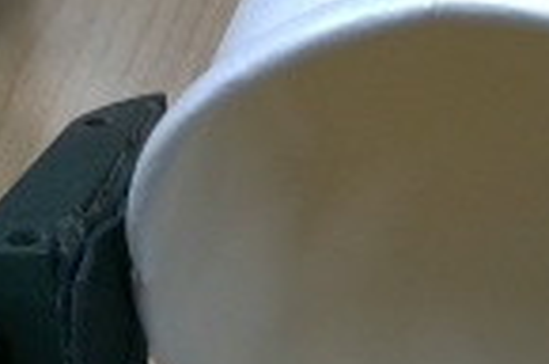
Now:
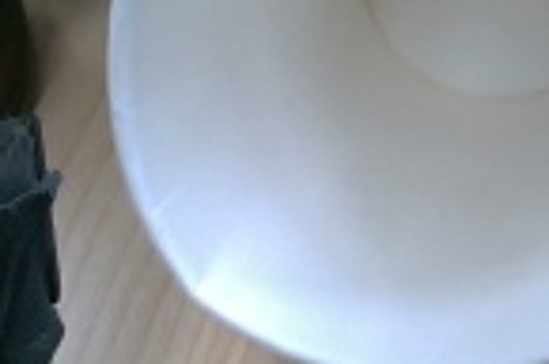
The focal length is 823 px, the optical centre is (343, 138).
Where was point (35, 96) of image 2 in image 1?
out of view
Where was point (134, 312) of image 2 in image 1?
hidden
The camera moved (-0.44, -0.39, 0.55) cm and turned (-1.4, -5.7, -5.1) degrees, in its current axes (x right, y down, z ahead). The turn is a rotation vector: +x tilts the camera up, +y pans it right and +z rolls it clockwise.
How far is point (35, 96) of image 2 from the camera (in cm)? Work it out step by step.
Same point in image 1: out of view, so can't triangulate
Depth by eye ~ 23.0 cm
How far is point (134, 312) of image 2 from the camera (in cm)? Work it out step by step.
Same point in image 1: hidden, so can't triangulate
Depth by eye ~ 20.6 cm
